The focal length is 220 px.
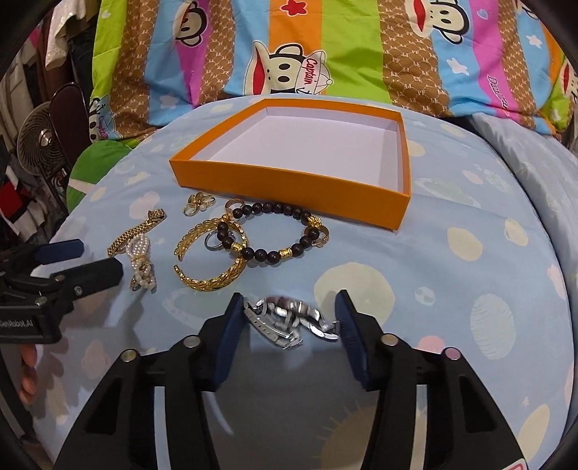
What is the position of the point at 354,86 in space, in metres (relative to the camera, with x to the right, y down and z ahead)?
(0.148, -0.359, 0.407)

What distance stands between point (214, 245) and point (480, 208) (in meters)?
0.24

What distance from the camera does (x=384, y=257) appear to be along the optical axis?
0.451 ft

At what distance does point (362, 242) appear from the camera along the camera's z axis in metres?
0.15

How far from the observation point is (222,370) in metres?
0.07

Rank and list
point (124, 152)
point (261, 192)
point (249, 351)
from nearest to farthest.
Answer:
point (249, 351) < point (261, 192) < point (124, 152)

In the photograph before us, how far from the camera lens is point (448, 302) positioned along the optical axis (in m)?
0.11

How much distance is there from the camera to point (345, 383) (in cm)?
9.3

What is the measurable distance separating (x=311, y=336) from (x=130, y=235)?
0.18 metres

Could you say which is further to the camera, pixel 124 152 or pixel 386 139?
pixel 124 152

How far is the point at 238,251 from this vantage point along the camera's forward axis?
0.454ft

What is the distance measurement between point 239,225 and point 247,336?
78mm

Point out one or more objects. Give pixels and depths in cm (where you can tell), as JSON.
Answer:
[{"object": "dark bead bracelet", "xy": [278, 231]}, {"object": "pearl bracelet", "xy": [141, 260]}, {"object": "gold bangle", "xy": [209, 253]}, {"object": "fan", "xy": [39, 141]}, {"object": "gold watch band", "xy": [135, 229]}, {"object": "empty orange box", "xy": [289, 180], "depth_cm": 15.4}]

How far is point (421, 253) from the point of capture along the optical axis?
0.14 m

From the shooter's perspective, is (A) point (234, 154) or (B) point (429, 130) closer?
(A) point (234, 154)

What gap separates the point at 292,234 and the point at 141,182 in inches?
8.77

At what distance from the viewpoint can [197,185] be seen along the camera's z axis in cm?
19.6

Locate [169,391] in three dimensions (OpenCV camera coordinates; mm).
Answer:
(-37, 45, 50)
